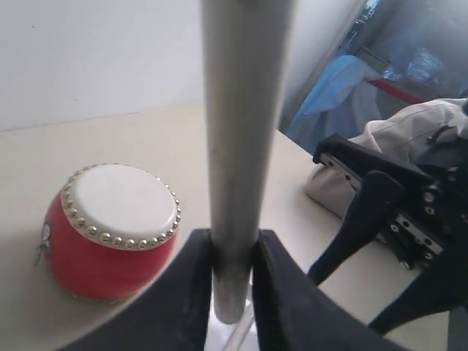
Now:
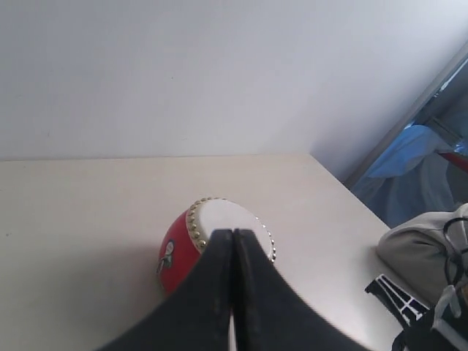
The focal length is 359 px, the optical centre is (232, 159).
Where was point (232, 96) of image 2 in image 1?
[125, 44]
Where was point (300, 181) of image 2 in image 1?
hidden
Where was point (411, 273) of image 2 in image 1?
[339, 205]
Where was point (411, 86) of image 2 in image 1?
[331, 14]
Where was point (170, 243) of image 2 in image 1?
[47, 227]
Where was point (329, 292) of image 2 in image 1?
hidden
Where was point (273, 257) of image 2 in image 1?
[177, 219]
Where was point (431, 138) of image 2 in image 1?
[359, 67]
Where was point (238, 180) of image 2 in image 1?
[152, 138]
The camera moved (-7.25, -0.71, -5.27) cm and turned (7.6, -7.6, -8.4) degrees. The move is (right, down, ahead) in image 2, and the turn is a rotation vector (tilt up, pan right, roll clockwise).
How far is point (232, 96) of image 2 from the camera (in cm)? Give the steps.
In image 1: (125, 44)
Lens distortion: small
Corrected for the turn = (125, 44) rotated by (-7.6, 7.6, 8.4) degrees = (191, 87)
Shift in x = 191 - 232 = -41 px
Pixels from centre = 191 - 232 = -41 px
Depth = (focal length * move right - pixels from centre * move ahead) / shift = (359 * (-7.25) - (-41) * (-5.27)) / (-41) = (-2602.75 - 216.07) / (-41) = -2818.82 / (-41) = 68.8 cm
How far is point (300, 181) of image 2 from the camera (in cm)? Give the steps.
In image 1: hidden, so can't triangulate
Estimated depth: about 91.1 cm
